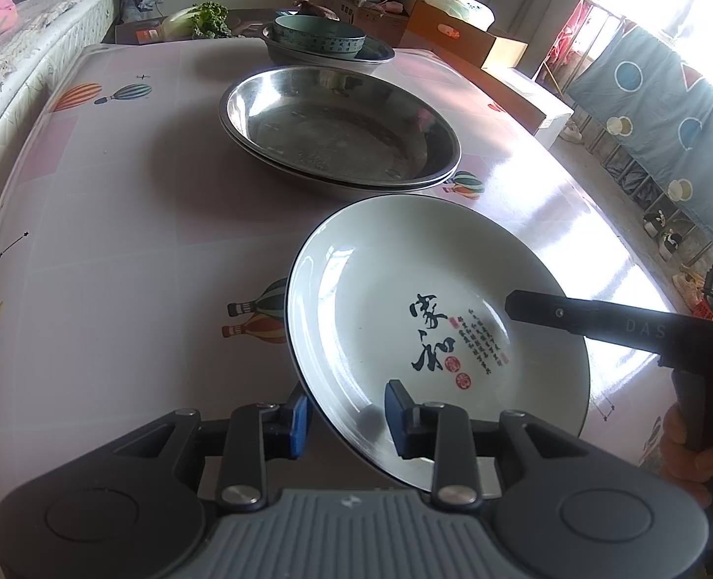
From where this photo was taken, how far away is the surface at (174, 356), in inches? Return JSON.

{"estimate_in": 7}

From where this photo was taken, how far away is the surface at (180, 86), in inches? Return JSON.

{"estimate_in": 12}

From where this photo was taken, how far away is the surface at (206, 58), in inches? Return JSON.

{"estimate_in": 14}

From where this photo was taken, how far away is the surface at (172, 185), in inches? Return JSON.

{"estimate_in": 9}

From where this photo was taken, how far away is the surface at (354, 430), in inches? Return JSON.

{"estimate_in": 5}

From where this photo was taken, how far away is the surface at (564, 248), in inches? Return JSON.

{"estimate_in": 13}

